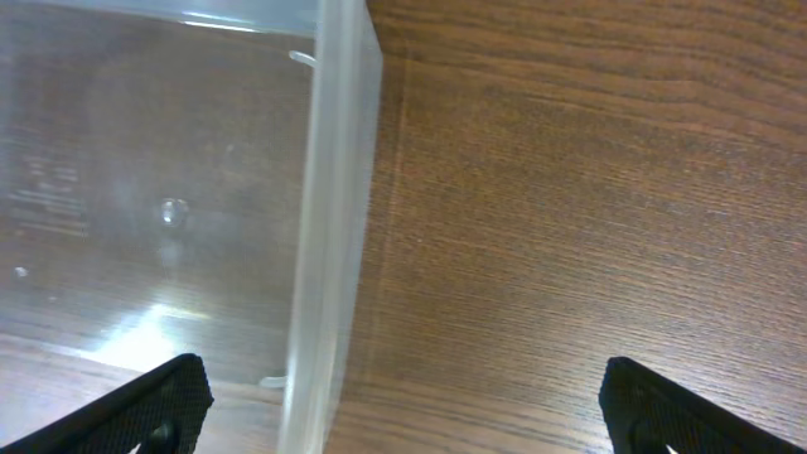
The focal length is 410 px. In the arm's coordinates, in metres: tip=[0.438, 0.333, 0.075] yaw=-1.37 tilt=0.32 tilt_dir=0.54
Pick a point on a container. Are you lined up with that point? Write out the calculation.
Container: at (189, 106)
Spot straight below the gripper: (421, 281)
Offset right in the image: about -0.102 m
Offset up in the image: about 0.076 m
Image right, in the arm's axes = (cos(yaw), sin(yaw)) = (cos(-1.37), sin(-1.37)) = (0.199, -0.980)
Image up, in the arm's axes = (-sin(yaw), cos(yaw)) = (0.980, 0.199)
Move = offset right * image right + offset up * image up = -0.102 * (0.199, -0.980) + 0.076 * (0.980, 0.199) = (0.054, 0.115) m
Goal = tip + move = (0.438, 0.333) + (0.054, 0.115) = (0.492, 0.448) m
Distance to move = sqrt(0.054^2 + 0.115^2) = 0.127 m
Lined up (within 0.02 m)? 0.127 >= 0.02, so no
